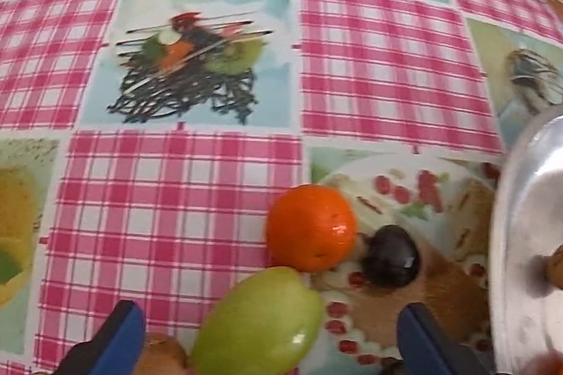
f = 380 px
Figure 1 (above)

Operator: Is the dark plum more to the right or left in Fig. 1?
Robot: right
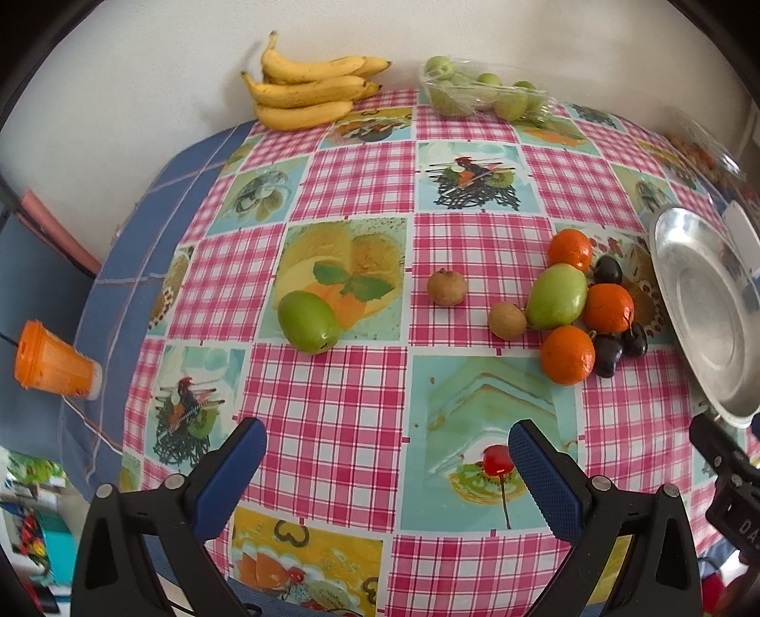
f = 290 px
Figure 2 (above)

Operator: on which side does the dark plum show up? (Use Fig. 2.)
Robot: right
